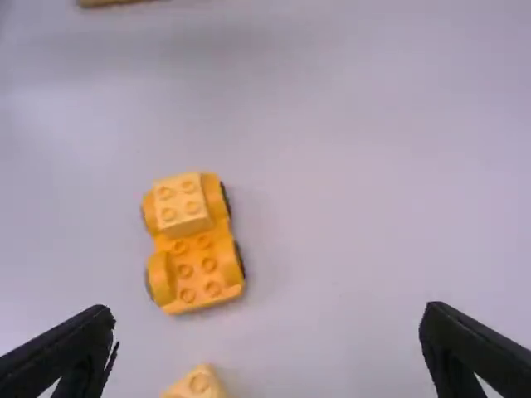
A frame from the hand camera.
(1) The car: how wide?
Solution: 5.2 cm
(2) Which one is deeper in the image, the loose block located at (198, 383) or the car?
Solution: the car
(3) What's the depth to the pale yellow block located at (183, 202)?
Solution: 20.9 cm
